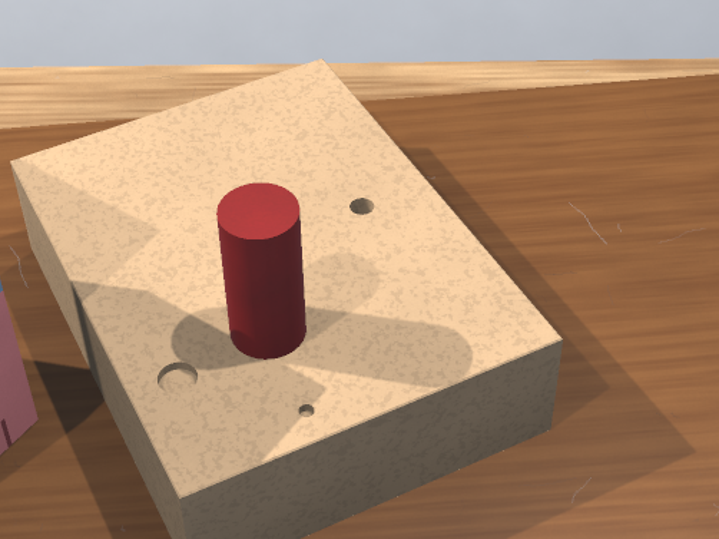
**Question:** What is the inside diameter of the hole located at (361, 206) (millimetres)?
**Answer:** 9

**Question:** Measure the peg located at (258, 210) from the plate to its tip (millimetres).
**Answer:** 52

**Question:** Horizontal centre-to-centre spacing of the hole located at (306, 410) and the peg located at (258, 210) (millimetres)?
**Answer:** 35

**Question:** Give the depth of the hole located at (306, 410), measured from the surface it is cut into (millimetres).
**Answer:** 3

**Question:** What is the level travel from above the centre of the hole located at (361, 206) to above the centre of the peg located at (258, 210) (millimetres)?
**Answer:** 65

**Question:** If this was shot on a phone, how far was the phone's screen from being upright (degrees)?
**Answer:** 46

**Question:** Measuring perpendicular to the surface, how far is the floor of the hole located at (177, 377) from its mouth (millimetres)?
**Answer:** 3

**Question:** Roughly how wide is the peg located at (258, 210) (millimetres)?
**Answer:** 24

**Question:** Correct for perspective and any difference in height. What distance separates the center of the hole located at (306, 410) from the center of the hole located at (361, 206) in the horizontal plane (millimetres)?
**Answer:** 91

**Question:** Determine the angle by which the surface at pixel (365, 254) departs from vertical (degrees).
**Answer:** 90

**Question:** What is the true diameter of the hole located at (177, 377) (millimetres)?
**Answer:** 13

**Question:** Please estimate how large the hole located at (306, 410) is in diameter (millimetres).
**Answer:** 5

